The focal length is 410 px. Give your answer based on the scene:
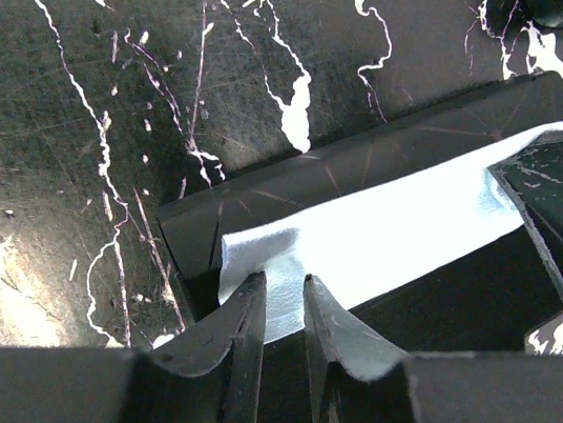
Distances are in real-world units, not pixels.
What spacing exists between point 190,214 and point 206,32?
0.064m

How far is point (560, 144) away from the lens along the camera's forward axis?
0.141 metres

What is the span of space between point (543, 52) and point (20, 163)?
0.218 meters

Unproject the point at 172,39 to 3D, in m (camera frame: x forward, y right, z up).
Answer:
(0.138, -0.036, 0.057)

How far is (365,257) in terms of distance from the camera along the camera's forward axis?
15.5cm

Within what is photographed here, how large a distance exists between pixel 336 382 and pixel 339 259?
9.0cm

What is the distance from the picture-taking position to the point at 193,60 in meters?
0.141

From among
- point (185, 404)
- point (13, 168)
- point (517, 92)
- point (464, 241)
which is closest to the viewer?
point (185, 404)

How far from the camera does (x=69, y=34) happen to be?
12.9 cm

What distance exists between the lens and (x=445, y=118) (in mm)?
144

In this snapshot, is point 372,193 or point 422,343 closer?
point 372,193

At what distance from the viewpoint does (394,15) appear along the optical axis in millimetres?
162

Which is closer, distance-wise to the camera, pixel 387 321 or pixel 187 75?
pixel 187 75

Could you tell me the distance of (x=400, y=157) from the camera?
13.8 centimetres

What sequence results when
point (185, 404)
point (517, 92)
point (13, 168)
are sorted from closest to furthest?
point (185, 404) < point (13, 168) < point (517, 92)

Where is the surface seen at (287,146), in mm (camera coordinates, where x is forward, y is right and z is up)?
(156, 2, 24)

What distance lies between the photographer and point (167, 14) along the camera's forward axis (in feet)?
0.449

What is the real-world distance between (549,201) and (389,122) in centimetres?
6.3

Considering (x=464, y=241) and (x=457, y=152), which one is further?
(x=464, y=241)

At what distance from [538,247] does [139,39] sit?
15.3cm

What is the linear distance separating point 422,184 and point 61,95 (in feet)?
0.405

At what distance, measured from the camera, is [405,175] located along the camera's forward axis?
13.8 cm

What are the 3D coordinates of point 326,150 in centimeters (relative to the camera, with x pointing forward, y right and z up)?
(14.1, 1.5, 2.1)
